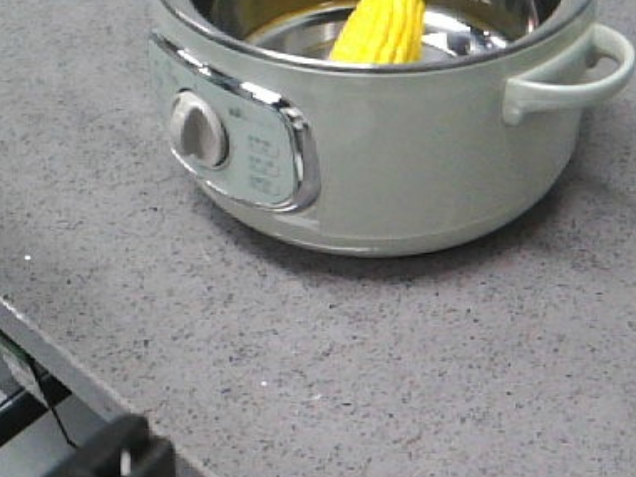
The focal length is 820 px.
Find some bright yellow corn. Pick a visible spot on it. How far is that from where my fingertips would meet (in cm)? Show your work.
Where the fingertips would meet: pixel (414, 467), depth ≈ 11.7 cm
Bright yellow corn: pixel (385, 25), depth ≈ 47.8 cm
Forward = object depth - fingertip depth = 47.8 - 11.7 = 36.1 cm
Right of the fingertips ≈ -0.7 cm
Down from the fingertips ≈ -15.7 cm
Distance = √(forward² + right² + down²) = √(36.1² + (-0.7)² + (-15.7)²) = 39.4 cm
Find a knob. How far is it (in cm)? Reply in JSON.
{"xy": [200, 136], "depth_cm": 40.5}
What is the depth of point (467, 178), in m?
0.408
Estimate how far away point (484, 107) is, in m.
0.383
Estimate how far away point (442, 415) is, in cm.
39.1
